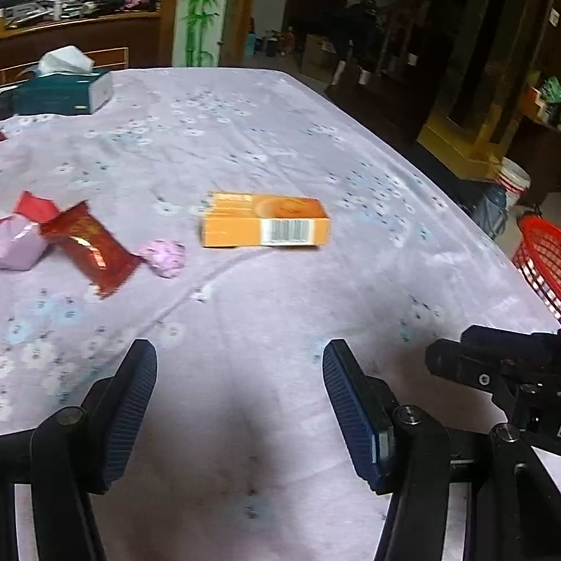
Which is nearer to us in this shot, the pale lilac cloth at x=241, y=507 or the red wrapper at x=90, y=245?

pale lilac cloth

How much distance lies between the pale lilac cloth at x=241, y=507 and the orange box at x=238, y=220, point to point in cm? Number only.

20.9

